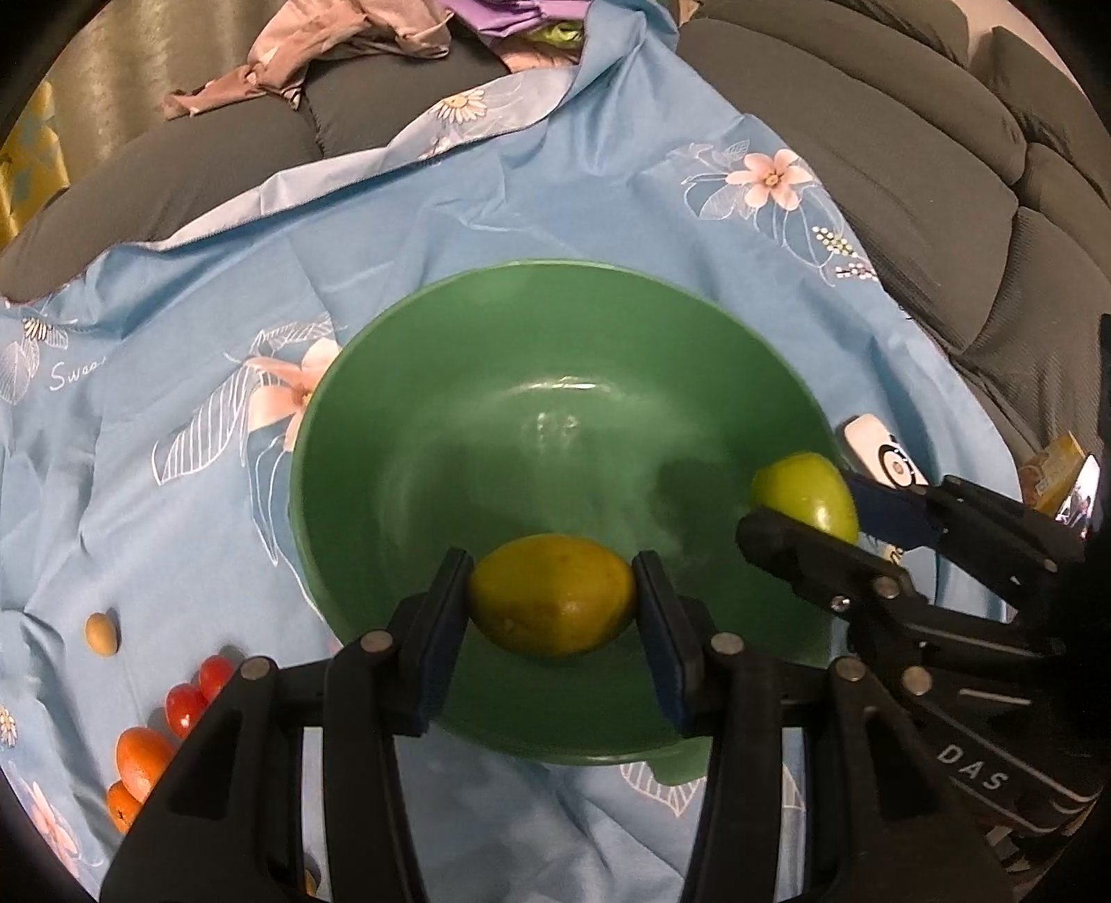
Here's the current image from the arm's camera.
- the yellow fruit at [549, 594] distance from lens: 9.9 cm
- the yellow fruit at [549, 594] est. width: 4.2 cm
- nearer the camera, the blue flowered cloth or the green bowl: The green bowl
